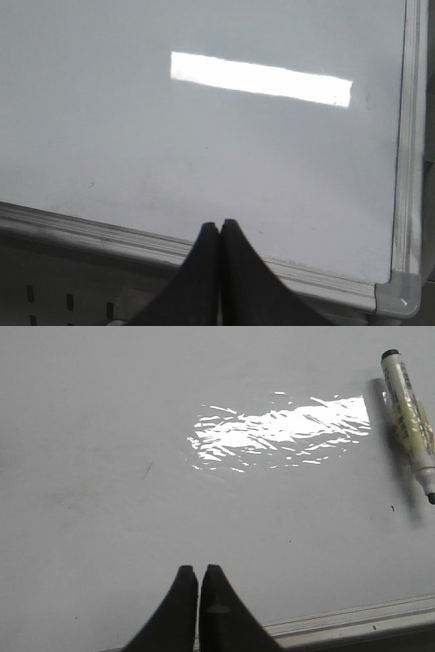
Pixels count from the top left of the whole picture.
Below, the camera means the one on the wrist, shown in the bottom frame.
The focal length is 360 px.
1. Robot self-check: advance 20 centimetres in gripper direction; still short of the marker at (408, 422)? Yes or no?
No.
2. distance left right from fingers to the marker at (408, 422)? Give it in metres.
It's 0.158 metres right.
